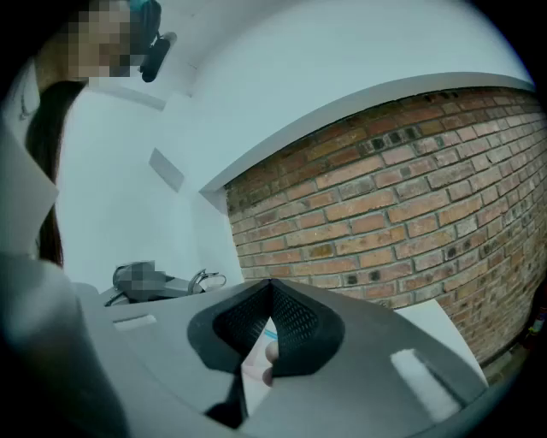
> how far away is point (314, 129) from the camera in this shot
396mm
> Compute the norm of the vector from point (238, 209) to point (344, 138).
574mm
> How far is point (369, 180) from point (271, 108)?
410mm
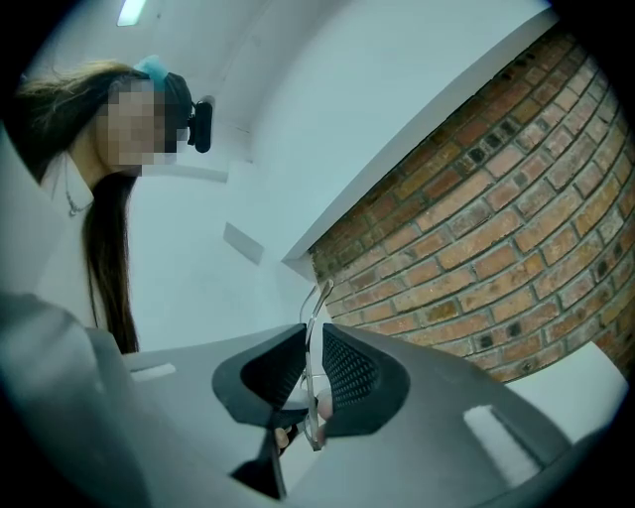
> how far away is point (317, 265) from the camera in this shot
714mm
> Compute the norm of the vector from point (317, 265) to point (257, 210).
446mm
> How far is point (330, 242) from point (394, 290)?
325mm
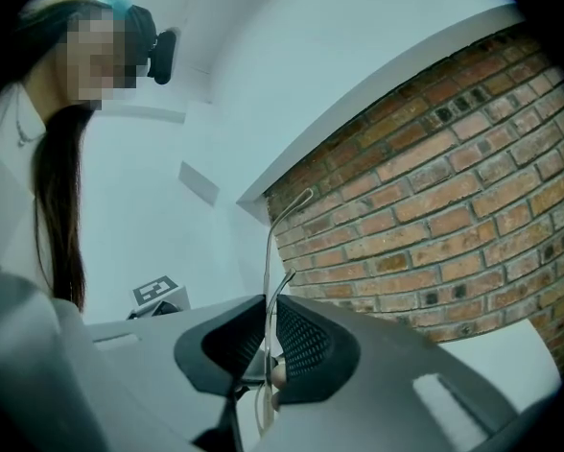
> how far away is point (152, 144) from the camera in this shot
519mm
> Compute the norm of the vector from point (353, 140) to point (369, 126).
67mm
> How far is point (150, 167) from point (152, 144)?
156mm
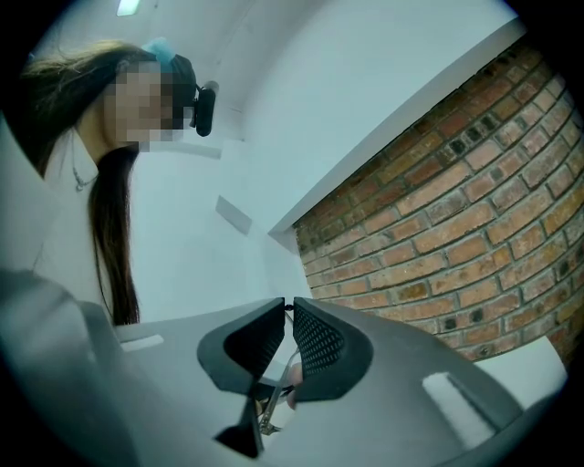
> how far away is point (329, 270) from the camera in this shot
553mm
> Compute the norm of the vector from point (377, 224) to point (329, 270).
265mm
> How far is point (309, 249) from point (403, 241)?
408mm
